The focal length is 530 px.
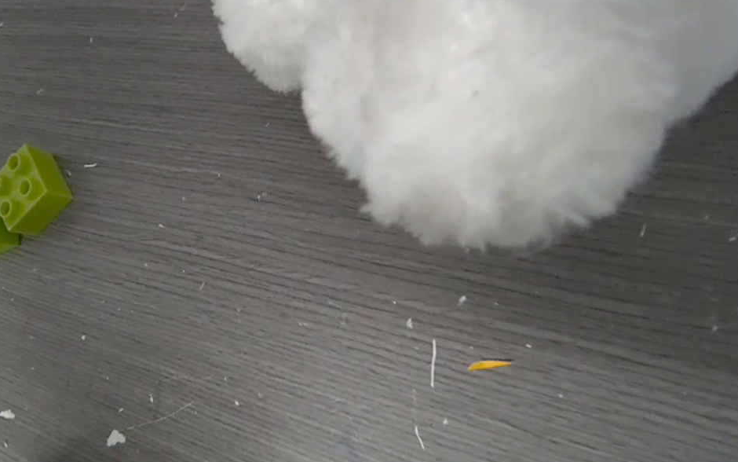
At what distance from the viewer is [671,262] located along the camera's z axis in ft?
0.65

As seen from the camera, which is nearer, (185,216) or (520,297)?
(520,297)

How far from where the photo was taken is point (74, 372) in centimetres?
24.8

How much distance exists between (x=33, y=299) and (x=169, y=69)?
0.14 meters

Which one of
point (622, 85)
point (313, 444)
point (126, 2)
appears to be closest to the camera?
point (622, 85)

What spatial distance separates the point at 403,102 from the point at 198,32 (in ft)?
0.68

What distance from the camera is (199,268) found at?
0.24 meters

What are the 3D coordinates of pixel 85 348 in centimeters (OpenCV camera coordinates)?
(-14.6, 5.6, 24.9)

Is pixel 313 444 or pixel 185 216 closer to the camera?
pixel 313 444

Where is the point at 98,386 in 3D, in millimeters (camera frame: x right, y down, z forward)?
(-136, 73, 244)

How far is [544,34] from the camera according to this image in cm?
7.8

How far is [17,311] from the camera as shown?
0.859 feet

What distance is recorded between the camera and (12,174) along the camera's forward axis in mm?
249

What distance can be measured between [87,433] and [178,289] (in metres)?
0.08

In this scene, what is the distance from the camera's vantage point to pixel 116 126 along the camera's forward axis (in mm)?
259

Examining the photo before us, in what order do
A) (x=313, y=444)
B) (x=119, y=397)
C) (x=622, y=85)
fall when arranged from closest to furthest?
(x=622, y=85)
(x=313, y=444)
(x=119, y=397)

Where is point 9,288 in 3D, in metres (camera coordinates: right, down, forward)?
(-0.202, 0.030, 0.265)

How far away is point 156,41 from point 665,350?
25.2 centimetres

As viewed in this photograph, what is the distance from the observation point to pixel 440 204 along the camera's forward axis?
3.59 inches

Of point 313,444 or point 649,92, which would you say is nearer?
point 649,92

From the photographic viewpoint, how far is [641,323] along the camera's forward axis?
7.79 inches

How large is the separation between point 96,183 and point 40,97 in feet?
0.23

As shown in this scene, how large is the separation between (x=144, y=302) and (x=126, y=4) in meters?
0.15
